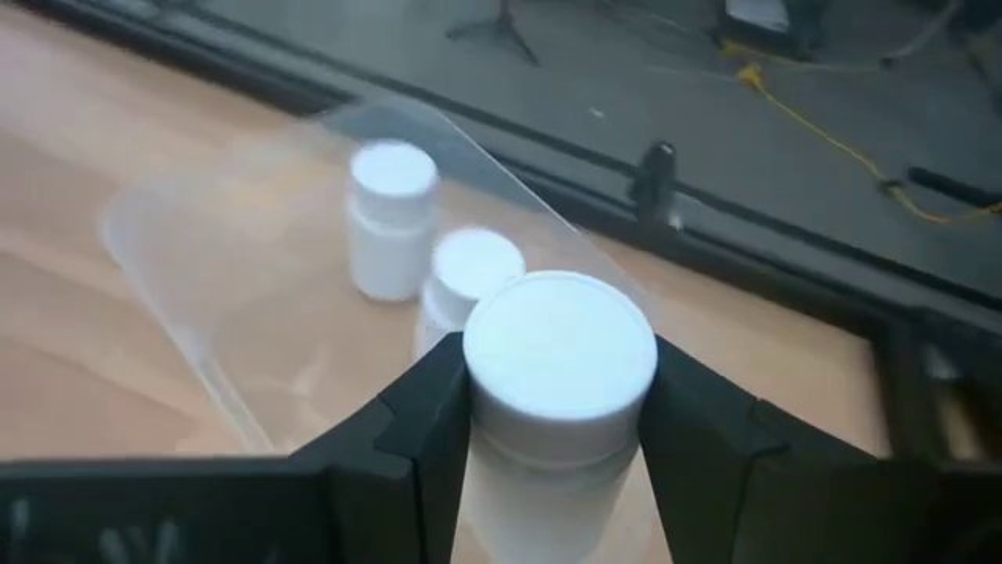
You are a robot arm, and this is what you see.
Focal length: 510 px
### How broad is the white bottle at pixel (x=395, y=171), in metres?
0.04m

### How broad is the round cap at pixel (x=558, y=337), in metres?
0.03m

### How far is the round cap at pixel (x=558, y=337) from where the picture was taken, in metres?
0.09m

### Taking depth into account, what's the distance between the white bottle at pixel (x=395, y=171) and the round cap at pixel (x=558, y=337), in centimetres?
15cm

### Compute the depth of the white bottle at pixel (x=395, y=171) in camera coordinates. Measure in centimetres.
21cm

